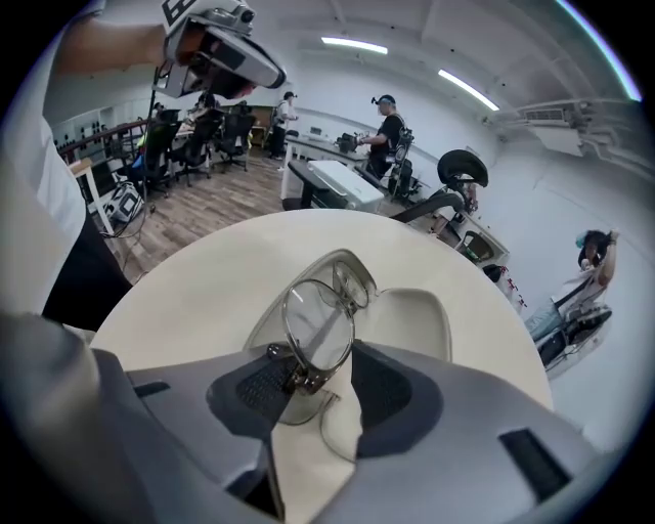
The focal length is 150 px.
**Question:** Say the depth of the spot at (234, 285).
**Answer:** 157 mm

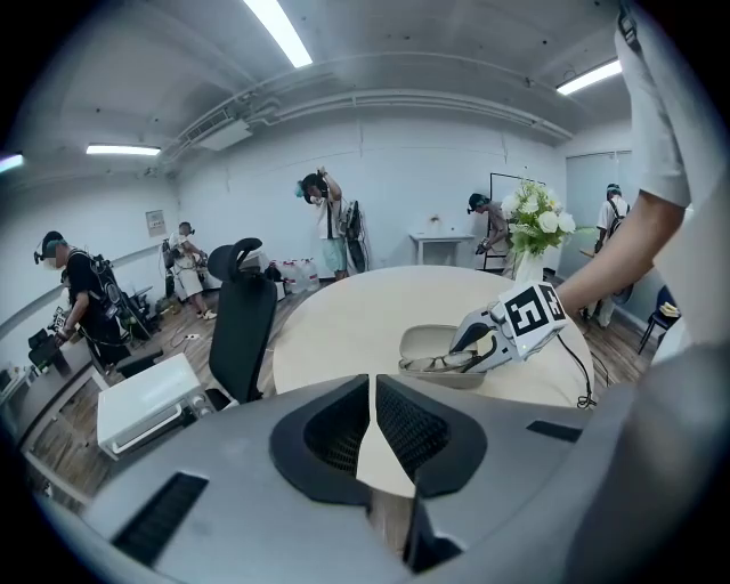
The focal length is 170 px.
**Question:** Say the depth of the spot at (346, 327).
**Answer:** 498 mm

